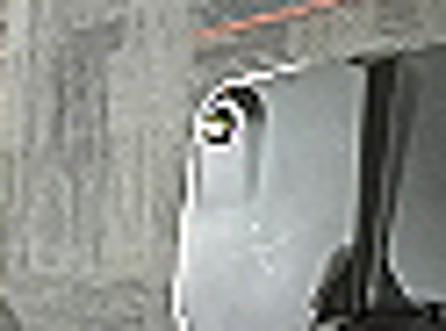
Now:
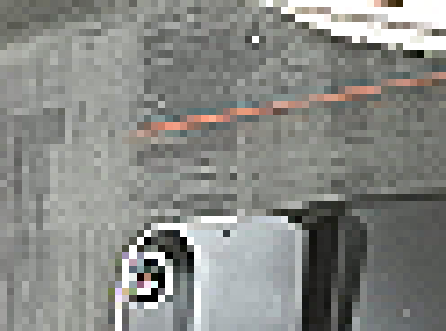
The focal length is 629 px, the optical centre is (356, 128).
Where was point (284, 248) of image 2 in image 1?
[346, 88]
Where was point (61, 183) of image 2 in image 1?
[122, 87]
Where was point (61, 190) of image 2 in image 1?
[122, 94]
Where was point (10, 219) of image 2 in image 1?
[74, 123]
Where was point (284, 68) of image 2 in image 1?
out of view
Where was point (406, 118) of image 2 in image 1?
out of view
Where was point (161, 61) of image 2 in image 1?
out of view
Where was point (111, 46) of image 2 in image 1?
out of view
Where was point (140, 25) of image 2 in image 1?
out of view
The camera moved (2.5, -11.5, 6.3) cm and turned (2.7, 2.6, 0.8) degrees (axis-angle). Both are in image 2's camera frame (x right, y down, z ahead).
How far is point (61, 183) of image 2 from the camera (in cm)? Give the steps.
Match in image 1: (122, 87)
Lens distortion: small
Corrected for the turn = (122, 87) rotated by (-2.7, -2.6, -0.8) degrees = (89, 120)
Shift in y = 120 - 183 = -63 px
Pixels from centre = 120 - 128 = -8 px
Depth = (focal length · move down - pixels from centre · move ahead) / shift = (629 · (-11.5) - (-8) · 6.3) / (-63) = (-7233.5 - (-50.4)) / (-63) = -7183.1 / (-63) = 114.0 cm
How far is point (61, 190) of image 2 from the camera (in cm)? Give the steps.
Match in image 1: (122, 94)
Lens distortion: small
Corrected for the turn = (122, 94) rotated by (-2.7, -2.6, -0.8) degrees = (89, 127)
Shift in y = 127 - 190 = -63 px
Pixels from centre = 127 - 128 = -1 px
Depth = (focal length · move down - pixels from centre · move ahead) / shift = (629 · (-11.5) - (-1) · 6.3) / (-63) = (-7233.5 - (-6.3)) / (-63) = -7227.2 / (-63) = 114.7 cm
